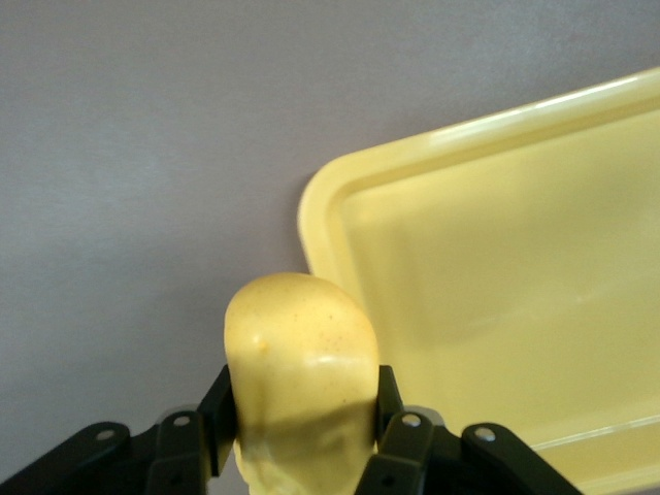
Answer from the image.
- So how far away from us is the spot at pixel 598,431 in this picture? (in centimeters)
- Around 29.2 cm.
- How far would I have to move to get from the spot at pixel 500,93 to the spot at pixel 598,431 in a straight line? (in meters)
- Around 0.253 m.
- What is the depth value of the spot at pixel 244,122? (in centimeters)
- Around 24.6 cm.
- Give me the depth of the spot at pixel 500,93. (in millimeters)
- Around 242 mm.
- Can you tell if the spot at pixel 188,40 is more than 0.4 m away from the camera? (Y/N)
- N.
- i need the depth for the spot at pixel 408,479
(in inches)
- Around 3.3 in.
